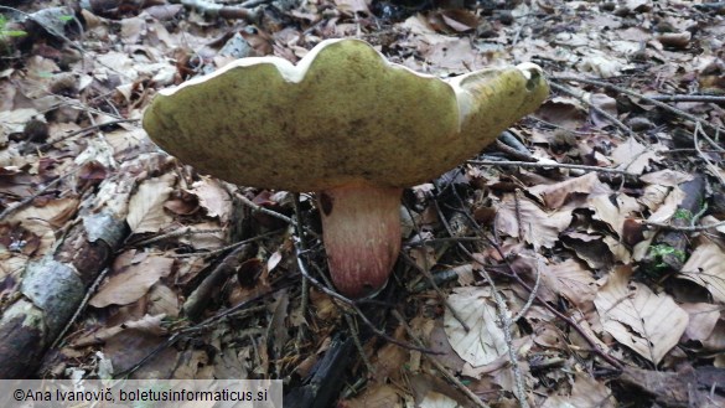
(1) From the camera, how far is the decaying wood log at (674, 238)?
Solution: 38.4 centimeters.
(2) From the camera, how far is the thin stick at (550, 165)?
Solution: 43.5 centimeters.
(3) From the camera, how far is the curled dry leaf at (640, 315)?
Solution: 34.3 centimeters.
(4) From the camera, how far is the small twig at (502, 316)?
Solution: 33.8 centimeters.
(5) From the camera, how far is the surface at (104, 301)?
Solution: 38.1 centimeters.
(6) From the camera, how far is the mushroom stem at (361, 236)?
Solution: 34.0 centimeters.
